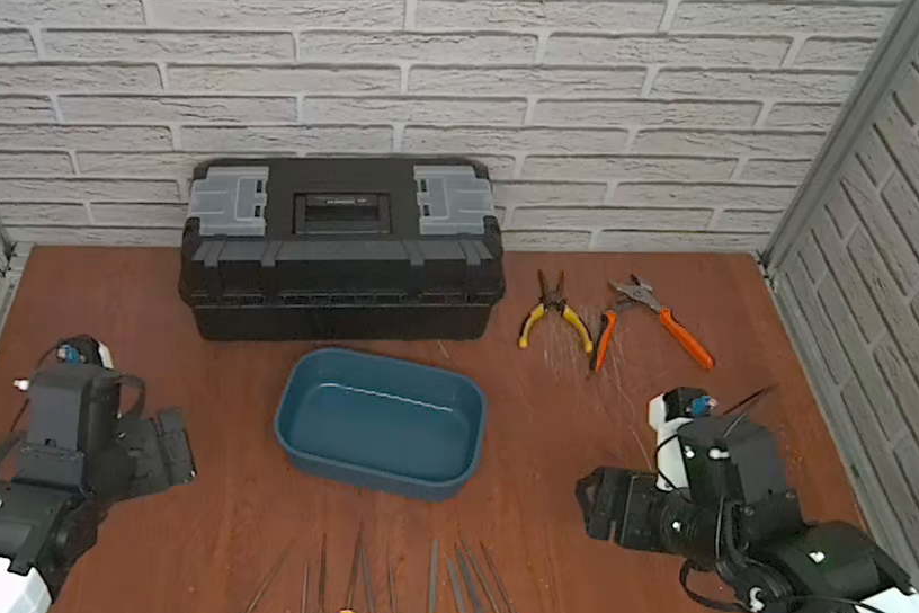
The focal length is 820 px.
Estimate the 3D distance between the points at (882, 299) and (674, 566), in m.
0.445
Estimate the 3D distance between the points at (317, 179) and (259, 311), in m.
0.191
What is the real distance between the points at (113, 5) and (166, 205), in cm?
30.4
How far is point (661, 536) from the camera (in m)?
0.696
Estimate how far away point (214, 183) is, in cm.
106.7
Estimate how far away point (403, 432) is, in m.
1.024
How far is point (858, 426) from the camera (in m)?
1.085
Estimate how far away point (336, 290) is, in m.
1.030
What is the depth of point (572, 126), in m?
1.107
